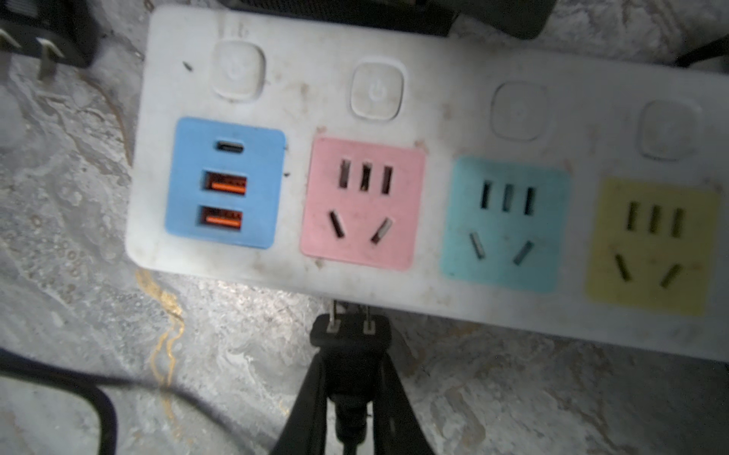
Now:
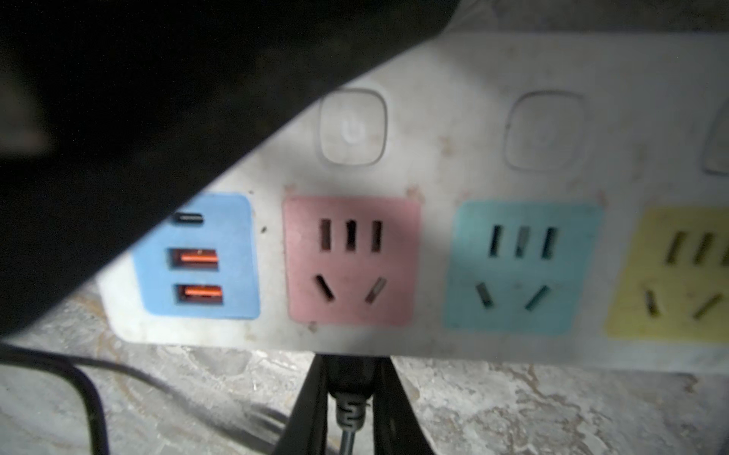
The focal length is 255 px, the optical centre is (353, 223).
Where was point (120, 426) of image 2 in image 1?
[145, 452]
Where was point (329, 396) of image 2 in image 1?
on the gripper
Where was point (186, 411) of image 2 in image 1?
[227, 438]
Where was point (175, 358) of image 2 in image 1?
[234, 368]
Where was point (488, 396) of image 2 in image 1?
[554, 442]
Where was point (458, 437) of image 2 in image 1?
out of view
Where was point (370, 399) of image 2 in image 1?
on the gripper
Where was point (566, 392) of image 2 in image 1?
[634, 442]
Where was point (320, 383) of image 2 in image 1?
on the gripper
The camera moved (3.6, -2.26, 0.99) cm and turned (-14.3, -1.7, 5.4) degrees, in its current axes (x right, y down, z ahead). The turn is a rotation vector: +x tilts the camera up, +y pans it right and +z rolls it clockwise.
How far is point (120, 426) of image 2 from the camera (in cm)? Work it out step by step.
Match in image 1: (145, 452)
Lens distortion: small, but non-square pixels can throw off triangulation
Depth by eye ≈ 12.8 cm
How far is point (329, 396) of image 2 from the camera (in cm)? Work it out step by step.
Match in image 1: it moves with the camera, so can't triangulate
Depth by eye ≈ 7.1 cm
